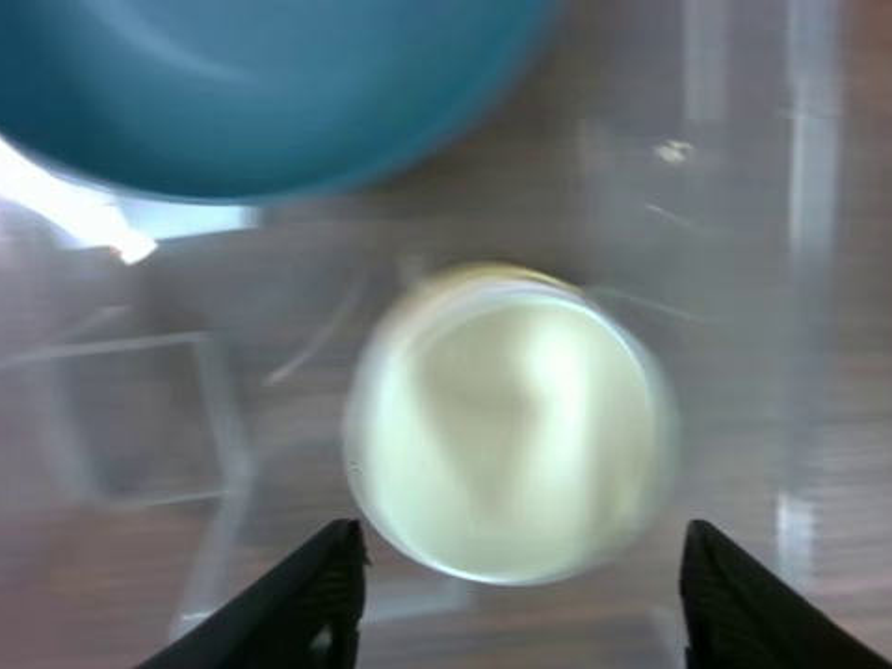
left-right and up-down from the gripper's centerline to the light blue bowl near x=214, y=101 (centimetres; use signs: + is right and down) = (-10.9, -5.4)
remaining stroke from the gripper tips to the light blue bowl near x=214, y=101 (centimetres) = 15.2
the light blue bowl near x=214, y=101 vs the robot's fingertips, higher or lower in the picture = higher
